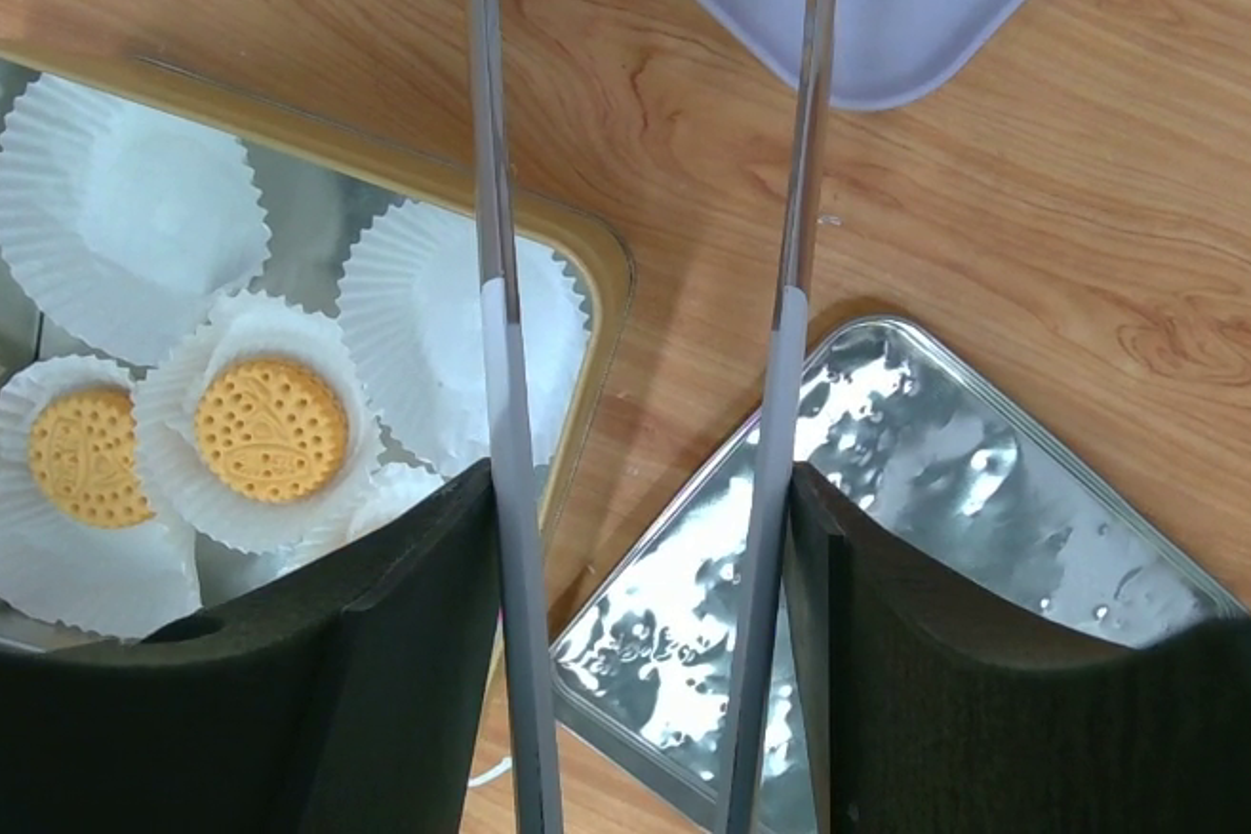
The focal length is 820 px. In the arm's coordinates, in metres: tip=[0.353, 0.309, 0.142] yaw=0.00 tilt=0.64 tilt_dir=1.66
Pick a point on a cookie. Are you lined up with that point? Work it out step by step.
Cookie: at (273, 427)
Spot straight below the gripper: (683, 350)
Offset right in the image ≈ -0.131 m
Offset up in the image ≈ -0.024 m
Image right, in the arm's axes = (cos(yaw), sin(yaw)) = (cos(0.00), sin(0.00)) = (1.000, 0.000)
Image up, in the arm's axes = (-sin(yaw), cos(yaw)) = (0.000, 1.000)
Move = offset right · image right + offset up · image up = -0.131 · (1.000, 0.000) + (-0.024) · (0.000, 1.000) = (-0.131, -0.024) m
Goal = tip + move = (0.353, 0.309) + (-0.131, -0.024) = (0.222, 0.285) m
Length of the move = √((-0.131)² + (-0.024)²) = 0.133 m
Lined up (within 0.02 m)? 0.133 ≥ 0.02, so no
